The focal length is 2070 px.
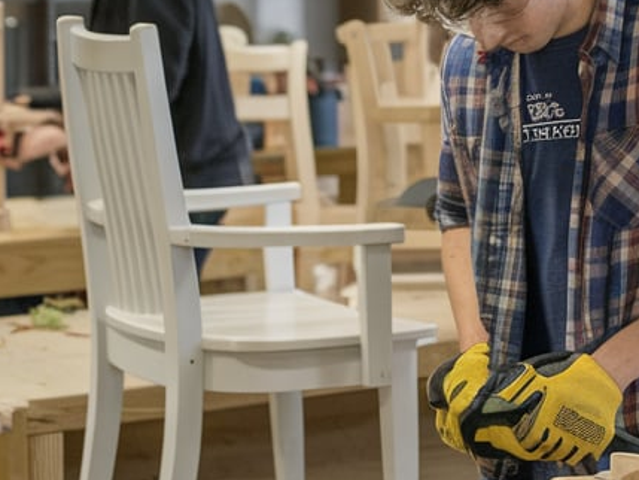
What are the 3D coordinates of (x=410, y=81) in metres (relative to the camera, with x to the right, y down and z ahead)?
(0.24, -0.42, 5.49)

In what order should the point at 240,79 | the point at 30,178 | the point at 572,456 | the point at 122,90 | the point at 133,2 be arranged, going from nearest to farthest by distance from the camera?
the point at 572,456 → the point at 122,90 → the point at 133,2 → the point at 240,79 → the point at 30,178

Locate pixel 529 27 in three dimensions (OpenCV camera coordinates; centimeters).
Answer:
(25, -25, 245)

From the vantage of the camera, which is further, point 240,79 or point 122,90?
point 240,79

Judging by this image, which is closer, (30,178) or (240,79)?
(240,79)

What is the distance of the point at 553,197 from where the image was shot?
102 inches

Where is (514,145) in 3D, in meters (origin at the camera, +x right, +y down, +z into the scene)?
(0.24, -0.12, 2.60)

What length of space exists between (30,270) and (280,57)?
38.1 inches

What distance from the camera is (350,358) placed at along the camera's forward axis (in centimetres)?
349

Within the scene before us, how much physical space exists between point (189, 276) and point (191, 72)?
1.19 meters

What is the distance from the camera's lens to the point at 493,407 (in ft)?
7.46

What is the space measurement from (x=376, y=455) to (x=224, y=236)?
1428 millimetres

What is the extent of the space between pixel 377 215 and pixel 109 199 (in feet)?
4.08

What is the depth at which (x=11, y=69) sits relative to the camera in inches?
329

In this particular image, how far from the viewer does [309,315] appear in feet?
12.1

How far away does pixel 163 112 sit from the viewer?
11.0ft

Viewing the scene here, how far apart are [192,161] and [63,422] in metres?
0.90

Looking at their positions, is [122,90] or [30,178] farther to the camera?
[30,178]

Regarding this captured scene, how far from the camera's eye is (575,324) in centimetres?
256

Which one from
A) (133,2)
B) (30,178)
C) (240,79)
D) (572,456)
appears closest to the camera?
(572,456)

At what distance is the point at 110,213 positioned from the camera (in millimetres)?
3626

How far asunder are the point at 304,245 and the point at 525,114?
87cm

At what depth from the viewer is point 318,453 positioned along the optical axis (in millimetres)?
4622
